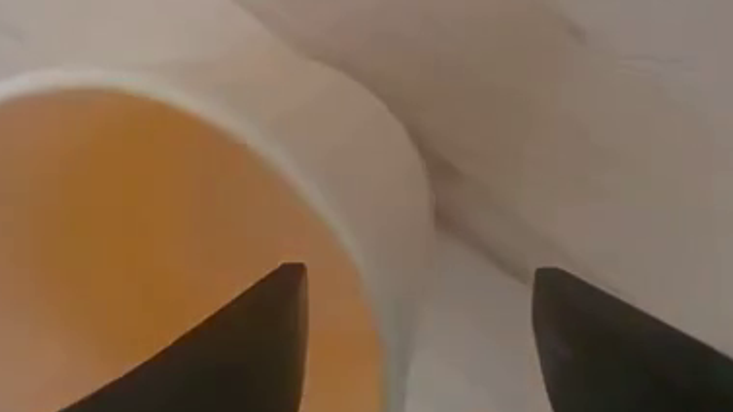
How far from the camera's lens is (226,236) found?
7.19 inches

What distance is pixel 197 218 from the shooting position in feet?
0.592

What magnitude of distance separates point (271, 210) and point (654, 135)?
10.4cm

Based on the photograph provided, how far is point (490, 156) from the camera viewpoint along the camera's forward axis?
0.552 feet

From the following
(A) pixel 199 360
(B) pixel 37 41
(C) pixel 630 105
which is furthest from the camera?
(B) pixel 37 41

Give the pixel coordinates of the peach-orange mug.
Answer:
(119, 261)

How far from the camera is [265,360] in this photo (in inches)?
2.93

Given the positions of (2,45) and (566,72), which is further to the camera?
(2,45)

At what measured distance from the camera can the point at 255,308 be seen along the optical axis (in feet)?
0.269

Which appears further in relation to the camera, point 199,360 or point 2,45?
point 2,45

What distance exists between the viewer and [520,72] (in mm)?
161

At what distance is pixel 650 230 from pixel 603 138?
0.028 metres

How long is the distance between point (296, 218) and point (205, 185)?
0.027m

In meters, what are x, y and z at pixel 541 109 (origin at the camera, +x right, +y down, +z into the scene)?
(0.045, -0.025, 0.162)

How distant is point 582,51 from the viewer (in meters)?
0.157

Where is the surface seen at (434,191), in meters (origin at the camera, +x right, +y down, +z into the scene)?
(0.019, -0.004, 0.174)

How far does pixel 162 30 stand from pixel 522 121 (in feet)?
0.334

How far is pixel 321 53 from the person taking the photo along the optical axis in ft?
0.554
